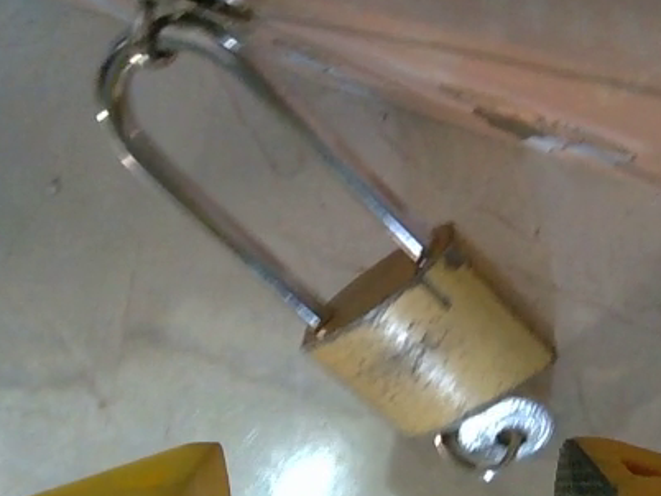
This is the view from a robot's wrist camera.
Query: I'd like the distance from the camera to the point at (204, 28).
[A] 16.5 cm [B] 7.7 cm [C] 3.6 cm [D] 35.3 cm
Result: B
Query: I'd like the distance from the camera to the point at (188, 357).
[A] 14.2 cm [B] 28.8 cm
Result: A
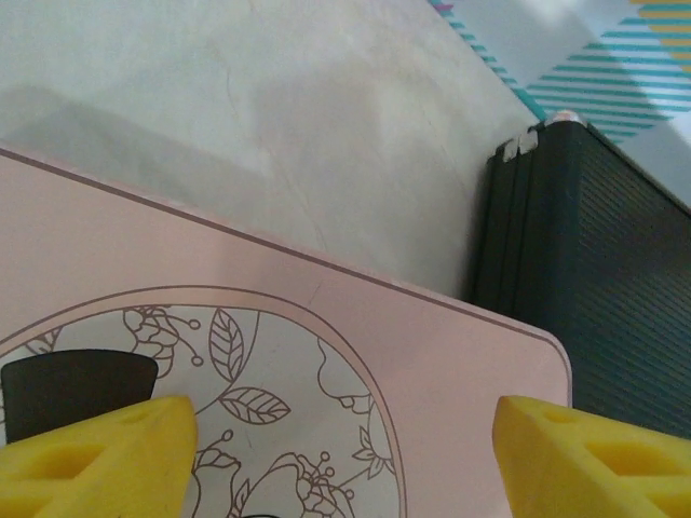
Query: I'd like the distance from the camera to the point at (186, 272).
[A] 10.4 cm [B] 22.7 cm
Result: A
Query: I'd like the distance from the camera to the point at (504, 447).
[A] 4.5 cm [B] 2.3 cm [C] 1.1 cm [D] 8.8 cm
Result: D
